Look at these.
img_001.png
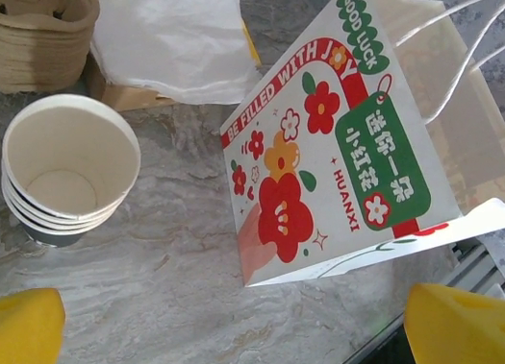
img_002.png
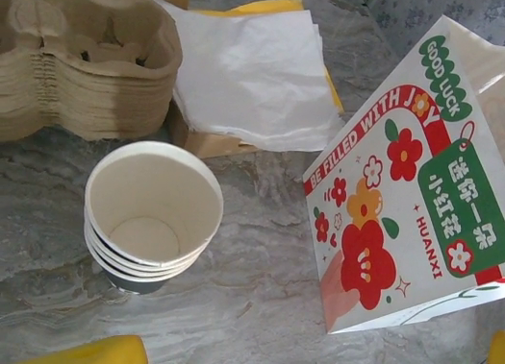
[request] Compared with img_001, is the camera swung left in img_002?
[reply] Yes
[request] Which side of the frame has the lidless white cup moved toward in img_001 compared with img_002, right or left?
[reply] Left
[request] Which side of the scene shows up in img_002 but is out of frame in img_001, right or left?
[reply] Left
